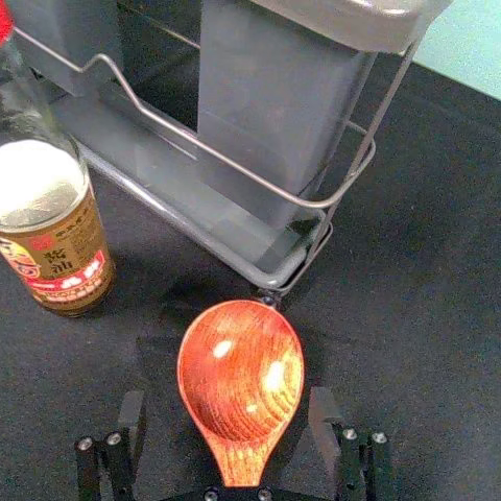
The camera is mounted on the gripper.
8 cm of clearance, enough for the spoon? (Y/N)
Y
